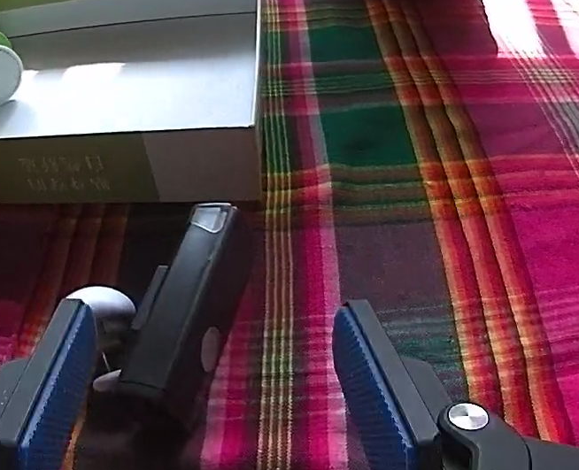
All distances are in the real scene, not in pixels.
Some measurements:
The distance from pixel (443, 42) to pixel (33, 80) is 0.22 m.
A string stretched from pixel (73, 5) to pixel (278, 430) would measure 0.26 m.
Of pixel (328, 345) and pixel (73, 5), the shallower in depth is pixel (328, 345).
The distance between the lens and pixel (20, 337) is 0.17 m.
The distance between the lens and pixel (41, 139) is 0.17 m.
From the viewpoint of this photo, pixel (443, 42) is 0.27 m away.
